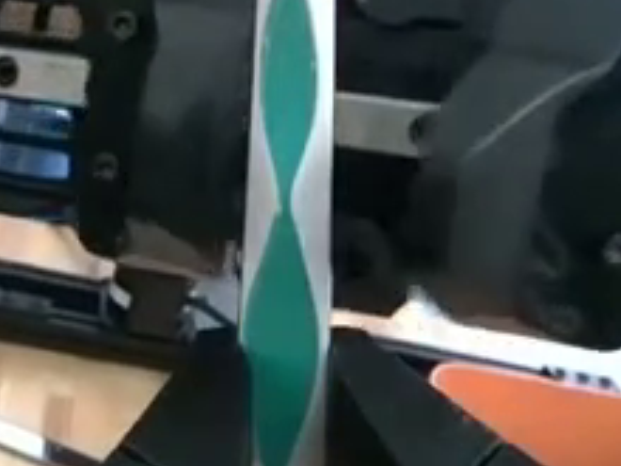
estimated depth of point x=297, y=241 ... 97 mm.
depth order point x=49, y=441 vs the slim teal-patterned utensil near x=289, y=145 - farther ... Point x=49, y=441.
deeper object, point x=588, y=292 vs point x=294, y=439 ... Point x=588, y=292.
depth of point x=368, y=1 ... 163 mm.
